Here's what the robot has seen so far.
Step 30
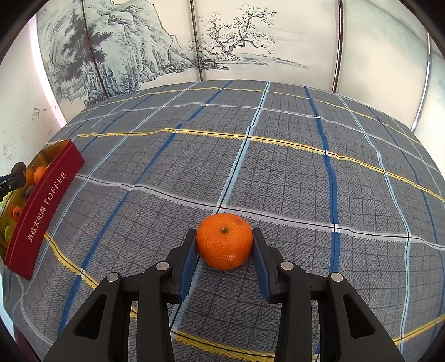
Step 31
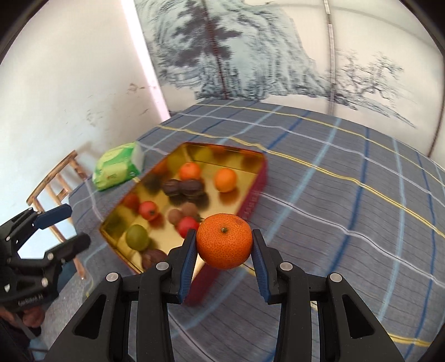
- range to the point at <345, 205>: 21.7 centimeters
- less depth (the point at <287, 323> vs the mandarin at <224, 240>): The point at <287, 323>
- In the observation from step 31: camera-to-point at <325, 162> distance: 29.2 centimeters
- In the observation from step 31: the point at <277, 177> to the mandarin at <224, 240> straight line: 21.4 centimeters
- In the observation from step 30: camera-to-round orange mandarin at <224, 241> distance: 10.0 centimeters
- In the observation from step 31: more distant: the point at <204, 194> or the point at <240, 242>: The point at <204, 194>
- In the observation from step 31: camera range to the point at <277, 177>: 28.6 centimeters
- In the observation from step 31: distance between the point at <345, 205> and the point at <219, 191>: 20.6 centimeters
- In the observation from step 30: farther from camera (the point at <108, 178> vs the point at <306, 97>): The point at <306, 97>
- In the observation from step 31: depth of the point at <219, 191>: 27.1 centimeters
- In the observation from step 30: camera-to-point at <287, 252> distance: 11.7 centimeters
